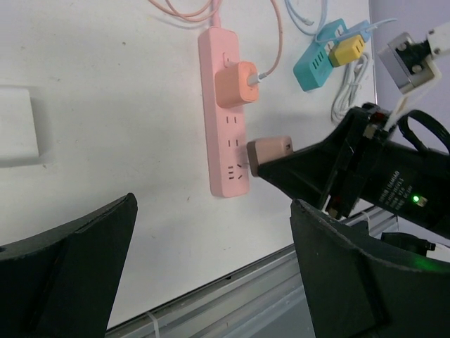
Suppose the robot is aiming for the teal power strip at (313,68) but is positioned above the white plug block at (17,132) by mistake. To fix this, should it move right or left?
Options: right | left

right

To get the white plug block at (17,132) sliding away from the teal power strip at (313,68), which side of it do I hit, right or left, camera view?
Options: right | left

right

